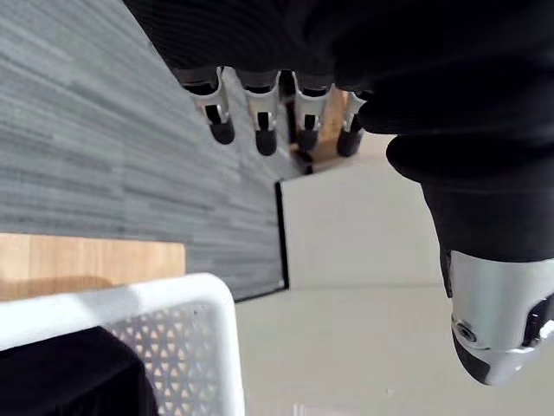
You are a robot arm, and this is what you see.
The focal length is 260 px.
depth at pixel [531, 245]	63 mm
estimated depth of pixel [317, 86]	120 mm
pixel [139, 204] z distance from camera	766 mm
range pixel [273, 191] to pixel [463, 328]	1499 mm
